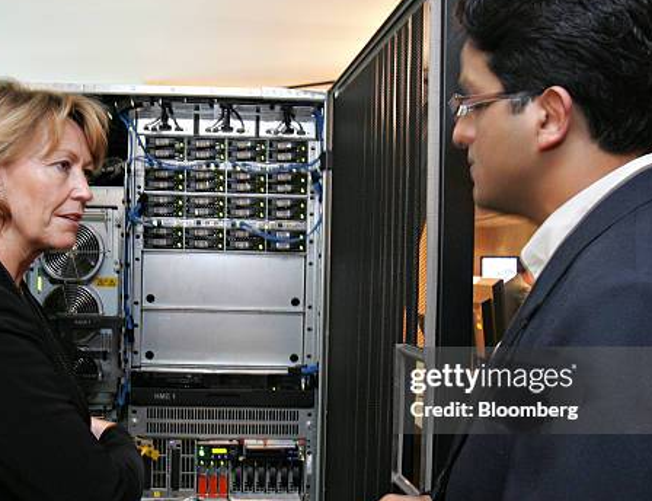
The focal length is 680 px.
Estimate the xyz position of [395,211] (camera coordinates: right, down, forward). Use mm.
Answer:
(148, -83, 1476)

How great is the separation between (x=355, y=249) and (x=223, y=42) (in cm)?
371

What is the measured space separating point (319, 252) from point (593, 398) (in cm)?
175

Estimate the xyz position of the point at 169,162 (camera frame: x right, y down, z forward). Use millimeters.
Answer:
(-537, -301, 2345)

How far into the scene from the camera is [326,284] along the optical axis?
2.25 m

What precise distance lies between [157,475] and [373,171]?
4.45 ft

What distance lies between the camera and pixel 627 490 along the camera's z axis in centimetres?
61

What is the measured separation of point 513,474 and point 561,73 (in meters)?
0.44

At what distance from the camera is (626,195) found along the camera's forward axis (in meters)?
0.74

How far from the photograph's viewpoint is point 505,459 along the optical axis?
2.46 ft

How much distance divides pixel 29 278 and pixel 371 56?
54.6 inches

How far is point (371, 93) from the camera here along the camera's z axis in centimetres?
171

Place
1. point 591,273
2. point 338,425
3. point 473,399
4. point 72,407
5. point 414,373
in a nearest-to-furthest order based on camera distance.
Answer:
point 591,273 → point 473,399 → point 72,407 → point 414,373 → point 338,425

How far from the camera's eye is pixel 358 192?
1.85m

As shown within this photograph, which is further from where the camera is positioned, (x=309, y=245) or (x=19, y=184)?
(x=309, y=245)

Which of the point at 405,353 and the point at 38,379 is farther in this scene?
the point at 405,353

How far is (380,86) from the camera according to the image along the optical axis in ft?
5.31

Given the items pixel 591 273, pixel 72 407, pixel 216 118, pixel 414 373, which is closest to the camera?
pixel 591 273

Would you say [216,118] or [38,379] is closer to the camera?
[38,379]

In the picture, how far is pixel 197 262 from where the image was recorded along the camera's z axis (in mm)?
2371

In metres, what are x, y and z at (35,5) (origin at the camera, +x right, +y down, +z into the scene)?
(-1.86, -1.57, 4.39)

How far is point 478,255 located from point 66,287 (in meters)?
12.4

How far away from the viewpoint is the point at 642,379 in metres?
0.63
